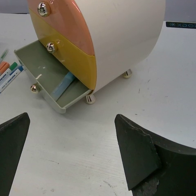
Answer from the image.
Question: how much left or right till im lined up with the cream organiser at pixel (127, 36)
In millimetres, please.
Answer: Something like 84 mm to the right.

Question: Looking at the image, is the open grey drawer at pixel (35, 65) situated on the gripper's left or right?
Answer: That's left.

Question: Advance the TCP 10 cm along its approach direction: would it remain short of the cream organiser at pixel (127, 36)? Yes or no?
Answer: Yes.

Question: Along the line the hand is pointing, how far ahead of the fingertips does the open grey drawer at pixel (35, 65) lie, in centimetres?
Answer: Something like 24 cm.

